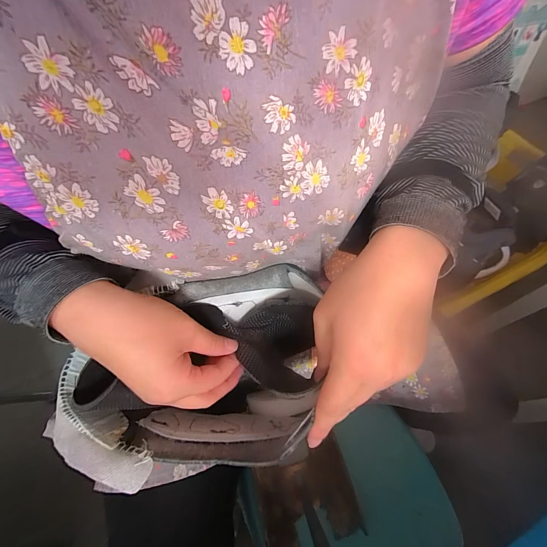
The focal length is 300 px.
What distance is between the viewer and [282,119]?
6.36 inches

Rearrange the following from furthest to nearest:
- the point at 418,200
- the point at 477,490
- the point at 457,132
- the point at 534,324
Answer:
the point at 534,324 → the point at 477,490 → the point at 457,132 → the point at 418,200

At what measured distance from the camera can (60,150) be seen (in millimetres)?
148

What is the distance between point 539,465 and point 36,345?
1626 mm

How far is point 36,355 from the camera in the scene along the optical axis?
946 mm

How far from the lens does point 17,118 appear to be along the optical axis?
137 millimetres

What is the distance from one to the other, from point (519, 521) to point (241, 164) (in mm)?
1319

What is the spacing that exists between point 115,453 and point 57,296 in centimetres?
12.8

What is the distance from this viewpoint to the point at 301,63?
6.04 inches

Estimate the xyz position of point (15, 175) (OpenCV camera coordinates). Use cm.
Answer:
(-14.1, -5.4, 16.3)

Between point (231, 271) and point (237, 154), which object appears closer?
point (237, 154)

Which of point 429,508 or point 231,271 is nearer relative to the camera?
point 231,271

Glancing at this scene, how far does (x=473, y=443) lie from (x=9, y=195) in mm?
1447

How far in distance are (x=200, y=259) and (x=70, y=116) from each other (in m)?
0.105

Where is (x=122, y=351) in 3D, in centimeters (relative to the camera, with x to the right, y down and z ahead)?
(-10.0, 5.2, 19.7)

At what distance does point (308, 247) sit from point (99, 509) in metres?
0.973

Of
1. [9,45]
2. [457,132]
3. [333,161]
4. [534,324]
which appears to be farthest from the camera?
[534,324]

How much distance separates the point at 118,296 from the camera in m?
0.206

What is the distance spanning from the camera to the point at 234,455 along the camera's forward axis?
230mm

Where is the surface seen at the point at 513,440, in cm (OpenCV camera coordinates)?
(81.1, 56.6, 100.5)

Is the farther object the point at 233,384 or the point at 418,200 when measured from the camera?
the point at 233,384

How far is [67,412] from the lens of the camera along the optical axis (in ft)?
0.817

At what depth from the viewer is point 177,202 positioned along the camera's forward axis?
0.174 m
